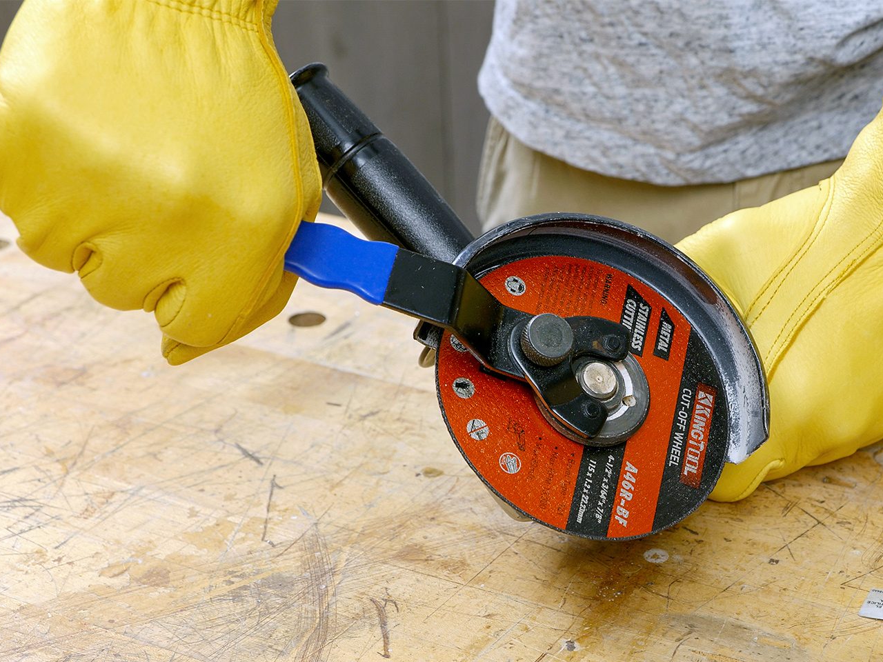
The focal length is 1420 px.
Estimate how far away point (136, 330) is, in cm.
69.6
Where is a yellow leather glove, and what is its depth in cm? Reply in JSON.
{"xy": [872, 278], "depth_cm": 57.1}
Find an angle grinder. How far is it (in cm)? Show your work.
Location: (543, 339)
Endpoints: (293, 82), (718, 473)
Apparent span = √((718 − 293)² + (473 − 82)²) = 577 px
Physical span ≈ 21.4 cm
Depth = focal length × physical span / apparent span = 1420 × 21.4 / 577 = 52.7 cm
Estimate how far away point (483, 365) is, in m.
0.515
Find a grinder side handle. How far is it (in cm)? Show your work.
Location: (375, 175)
Endpoints: (290, 76), (447, 259)
Apparent span = √((447 − 290)² + (259 − 76)²) = 241 px
Physical span ≈ 9.1 cm
Depth = focal length × physical span / apparent span = 1420 × 9.1 / 241 = 53.6 cm
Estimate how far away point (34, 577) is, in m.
0.528
